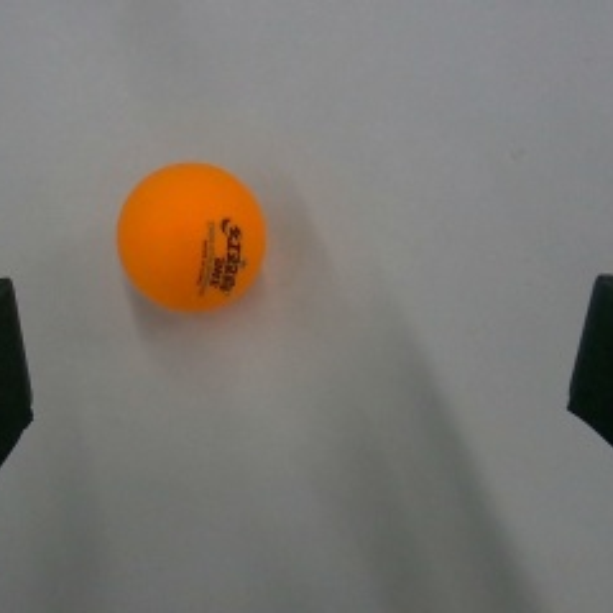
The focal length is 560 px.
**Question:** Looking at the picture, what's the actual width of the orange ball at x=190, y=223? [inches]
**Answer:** About 1.5 inches.

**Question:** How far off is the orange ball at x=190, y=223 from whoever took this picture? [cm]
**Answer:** The camera is 13.3 centimeters from the orange ball at x=190, y=223.

